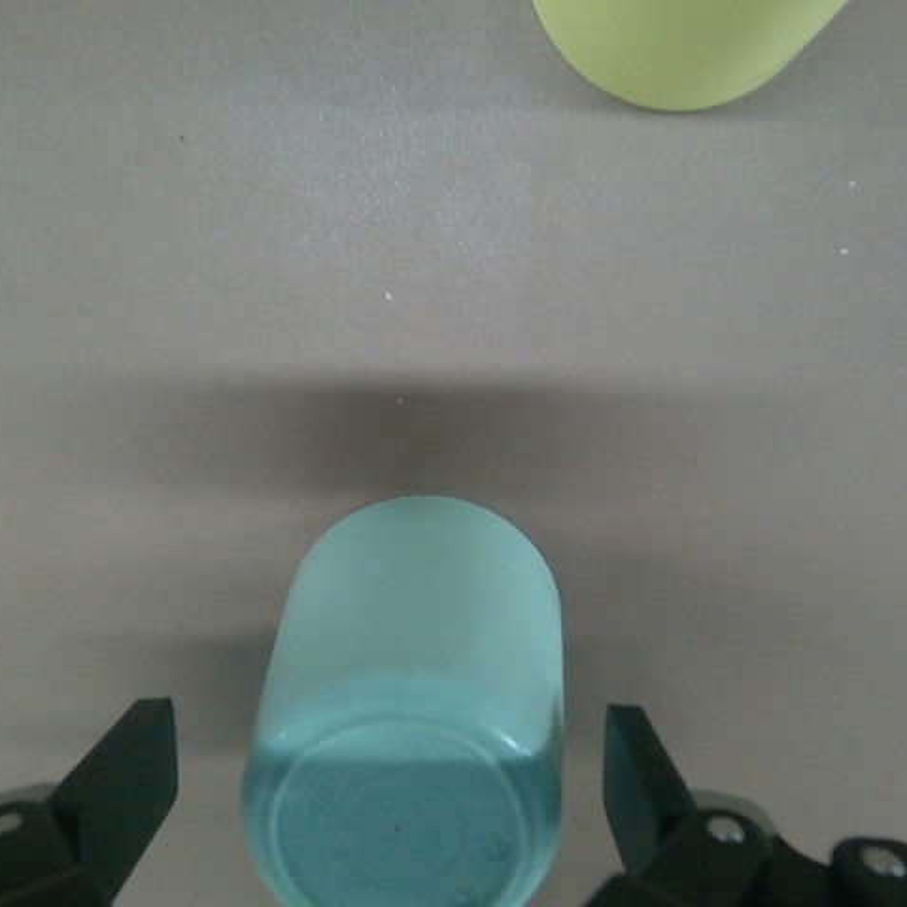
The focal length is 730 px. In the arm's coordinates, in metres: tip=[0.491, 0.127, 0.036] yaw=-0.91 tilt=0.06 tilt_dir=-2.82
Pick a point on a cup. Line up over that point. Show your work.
Cup: at (407, 709)
Where the gripper would land: (396, 722)
Error right in the image ≈ 0.005 m
Error up in the image ≈ 0.028 m
Image right, in the arm's axes = (cos(yaw), sin(yaw)) = (cos(-0.91), sin(-0.91)) = (0.614, -0.790)
Image up, in the arm's axes = (-sin(yaw), cos(yaw)) = (0.790, 0.614)
Move = error right × image right + error up × image up = 0.005 × (0.614, -0.790) + 0.028 × (0.790, 0.614) = (0.025, 0.013) m
Goal = tip + move = (0.491, 0.127) + (0.025, 0.013) = (0.516, 0.140) m
Length of the move = √(0.025² + 0.013²) = 0.028 m
Lined up before the move (within 0.02 m)? 0.028 ≥ 0.02, so no
